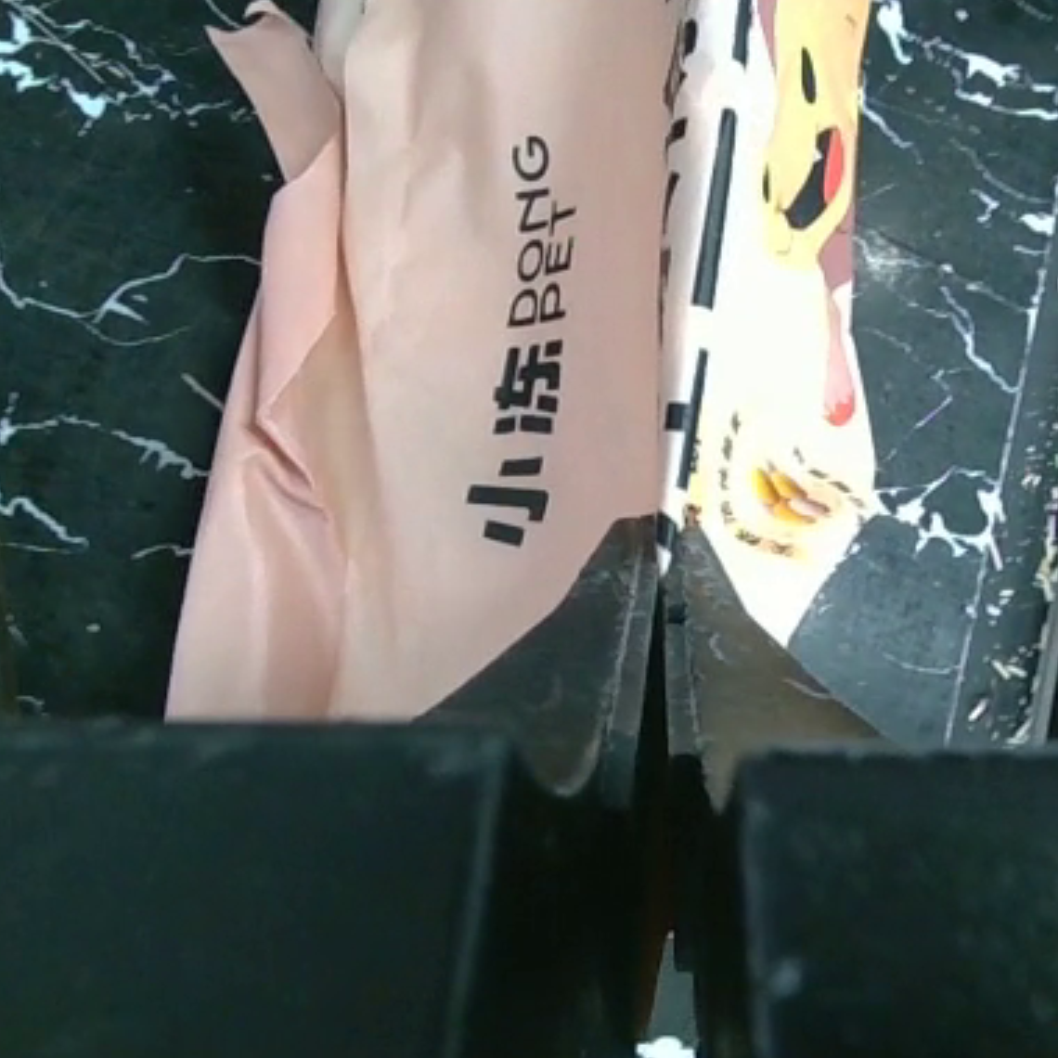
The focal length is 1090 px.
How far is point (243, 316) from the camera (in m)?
0.271
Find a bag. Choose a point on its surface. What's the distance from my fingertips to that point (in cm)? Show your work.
Where the fingertips would meet: at (658, 555), depth: about 14.9 cm
Bag: at (547, 321), depth: about 17.1 cm
Forward = object depth - fingertip depth = 17.1 - 14.9 = 2.2 cm
Right of the fingertips: about -1.8 cm
Down from the fingertips: about -3.4 cm
Straight-line distance = sqrt(forward^2 + right^2 + down^2) = sqrt(2.2^2 + (-1.8)^2 + (-3.4)^2) = 4.4 cm
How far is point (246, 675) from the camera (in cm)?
20.7
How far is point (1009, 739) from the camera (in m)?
0.339
